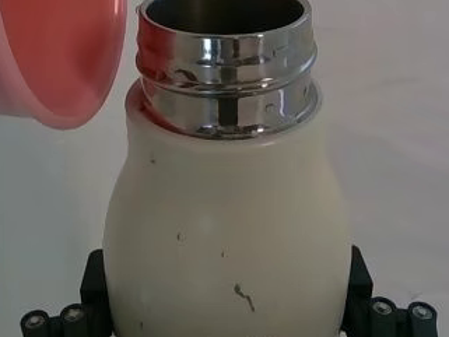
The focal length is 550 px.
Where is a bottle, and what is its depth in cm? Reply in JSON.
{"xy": [228, 245], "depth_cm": 12.5}
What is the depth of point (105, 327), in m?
0.149
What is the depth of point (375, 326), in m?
0.142
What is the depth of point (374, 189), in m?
0.421
